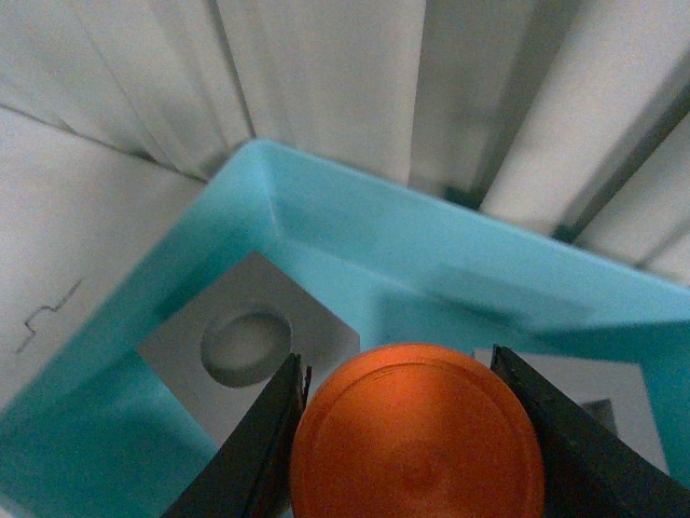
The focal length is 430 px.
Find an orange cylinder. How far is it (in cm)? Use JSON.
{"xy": [415, 437], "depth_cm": 7.5}
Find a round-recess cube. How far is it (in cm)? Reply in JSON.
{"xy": [245, 344], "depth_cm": 23.2}
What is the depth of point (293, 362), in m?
0.09
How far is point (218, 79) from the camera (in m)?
0.27
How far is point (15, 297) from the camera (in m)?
0.35
